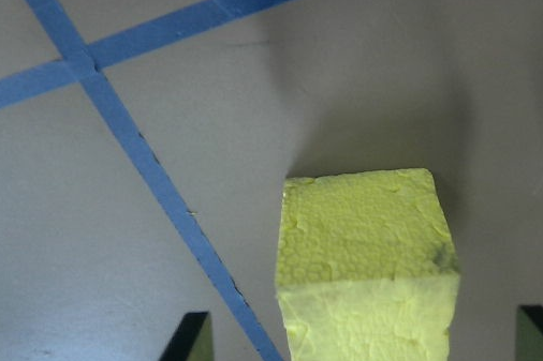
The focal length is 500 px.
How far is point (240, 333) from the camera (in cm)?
25.2
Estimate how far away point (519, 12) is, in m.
0.169
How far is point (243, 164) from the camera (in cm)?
19.8
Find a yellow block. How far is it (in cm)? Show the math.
Pixel: (367, 272)
Opposite edges: (276, 280), (458, 280)
Apparent size = 458 - 276 = 182 px
Real size ~ 5.6 cm
Depth = focal length * real size / apparent size = 500 * 5.6 / 182 = 15.4 cm
